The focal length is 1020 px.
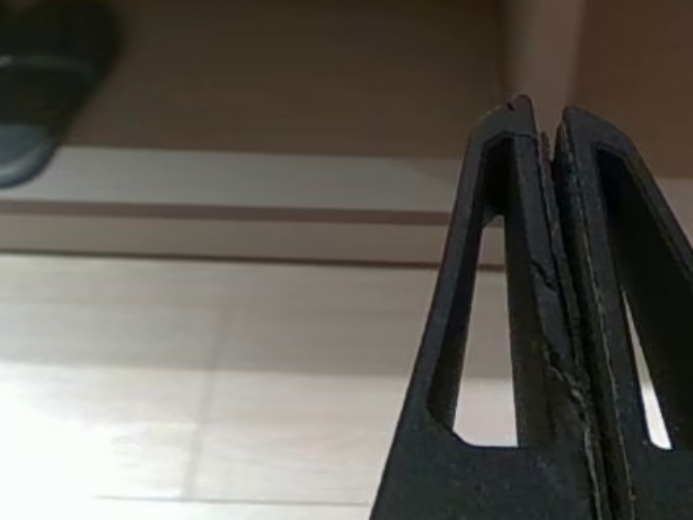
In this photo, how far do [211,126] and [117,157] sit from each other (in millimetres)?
95

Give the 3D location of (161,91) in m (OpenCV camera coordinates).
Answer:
(-0.187, -0.174, 1.054)

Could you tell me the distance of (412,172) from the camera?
0.965 metres

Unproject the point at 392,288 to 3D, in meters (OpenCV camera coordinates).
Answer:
(0.045, 0.025, 0.968)

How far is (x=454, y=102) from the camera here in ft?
3.358

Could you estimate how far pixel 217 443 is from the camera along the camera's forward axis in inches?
34.23

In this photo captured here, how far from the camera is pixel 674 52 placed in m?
1.181

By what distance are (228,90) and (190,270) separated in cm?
19.7

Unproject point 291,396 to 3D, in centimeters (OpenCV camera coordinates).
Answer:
(-4.5, 11.5, 89.6)

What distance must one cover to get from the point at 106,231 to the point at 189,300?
103mm

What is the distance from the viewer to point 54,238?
0.995 meters

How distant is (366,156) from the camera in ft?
3.227

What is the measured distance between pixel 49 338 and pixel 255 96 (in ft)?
1.006

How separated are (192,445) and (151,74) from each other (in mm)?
408

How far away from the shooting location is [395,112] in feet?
3.356

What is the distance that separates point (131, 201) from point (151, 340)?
0.128 meters

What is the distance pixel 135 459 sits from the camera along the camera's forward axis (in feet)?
2.829

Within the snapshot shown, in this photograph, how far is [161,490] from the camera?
844 millimetres
